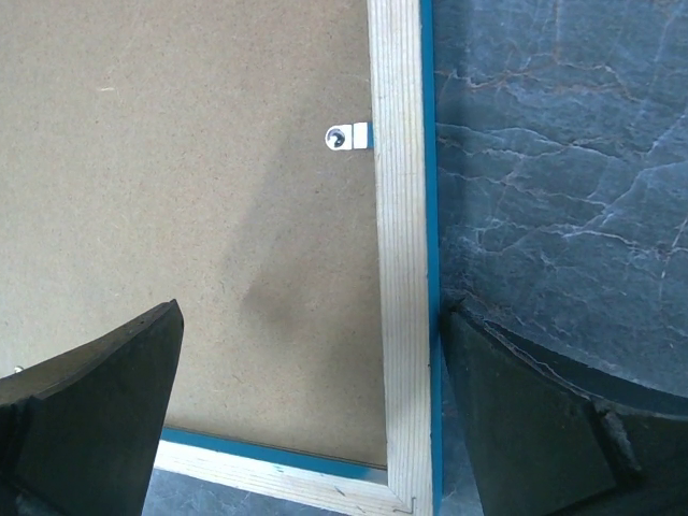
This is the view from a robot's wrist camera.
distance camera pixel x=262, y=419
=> Around 0.185m.
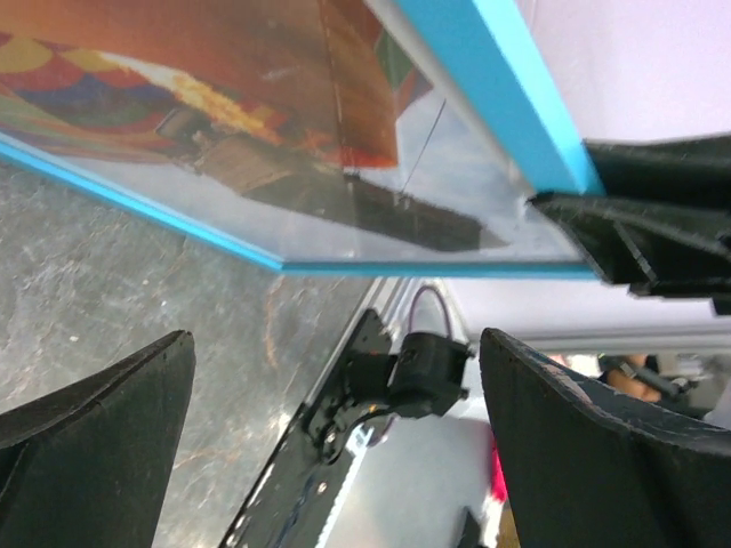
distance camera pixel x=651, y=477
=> Around 0.068m.
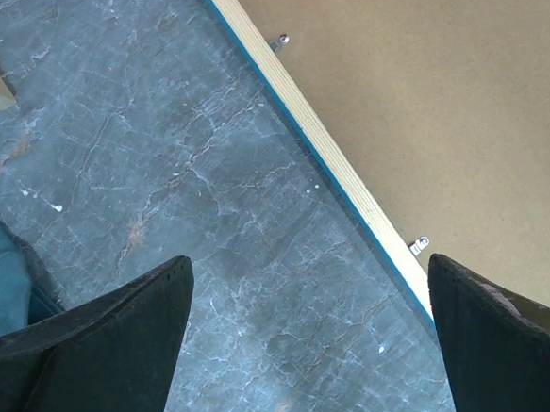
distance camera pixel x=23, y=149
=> Around 0.303m.
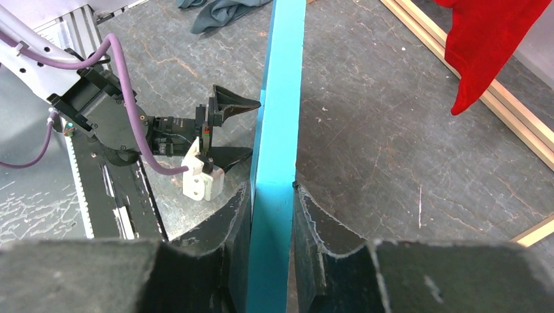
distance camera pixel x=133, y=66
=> Around 0.628m.
